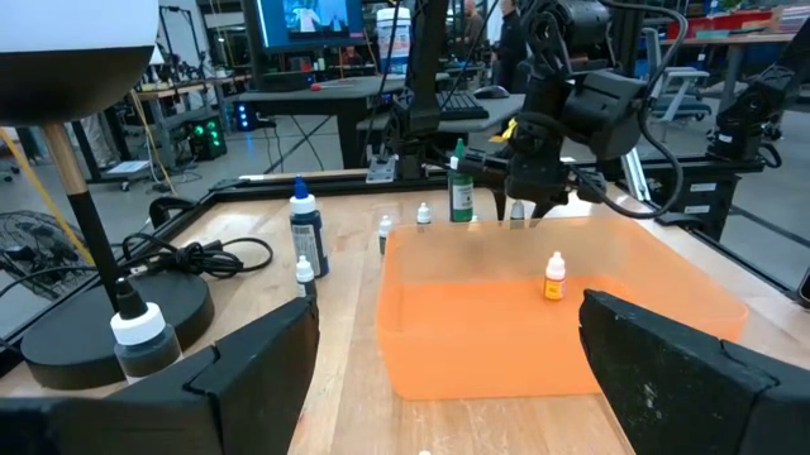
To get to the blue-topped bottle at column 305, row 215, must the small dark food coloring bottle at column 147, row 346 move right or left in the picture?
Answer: right
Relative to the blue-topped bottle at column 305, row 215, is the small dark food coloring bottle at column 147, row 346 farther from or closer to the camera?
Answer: closer
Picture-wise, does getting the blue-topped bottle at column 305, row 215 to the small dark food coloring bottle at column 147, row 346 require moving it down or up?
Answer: down
